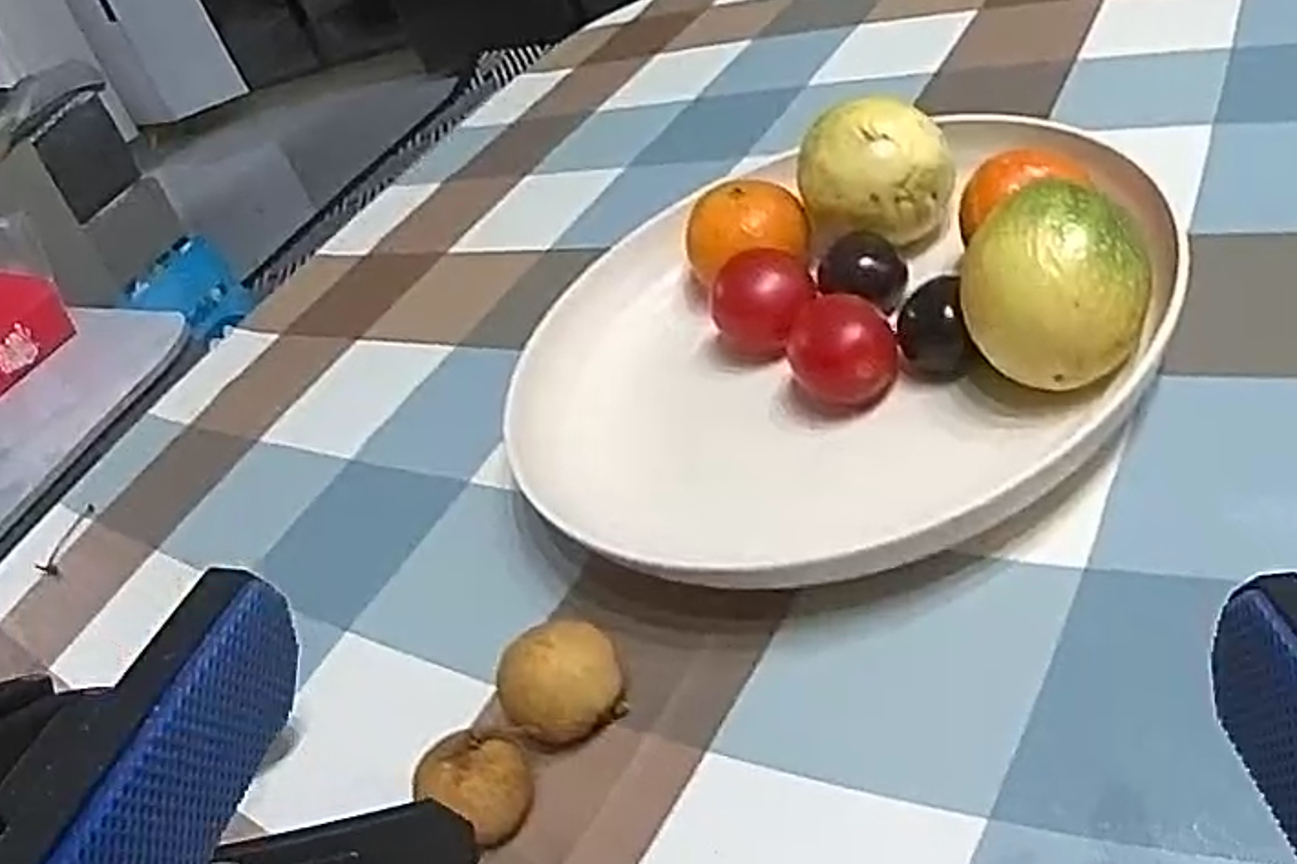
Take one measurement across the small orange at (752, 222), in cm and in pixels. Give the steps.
Real size ≈ 4.1 cm
Opposite edges: (686, 241), (802, 209)
Apparent size = √((802 − 686)² + (241 − 209)²) = 120 px
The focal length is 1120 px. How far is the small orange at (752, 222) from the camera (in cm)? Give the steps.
Distance from the camera = focal length × real size ÷ apparent size = 1120 × 4.1 ÷ 120 = 38.3 cm
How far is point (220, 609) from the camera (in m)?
0.10
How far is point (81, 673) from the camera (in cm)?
34.1
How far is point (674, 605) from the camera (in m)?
0.28
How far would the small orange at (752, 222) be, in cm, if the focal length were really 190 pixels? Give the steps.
Distance from the camera = focal length × real size ÷ apparent size = 190 × 4.1 ÷ 120 = 6.5 cm
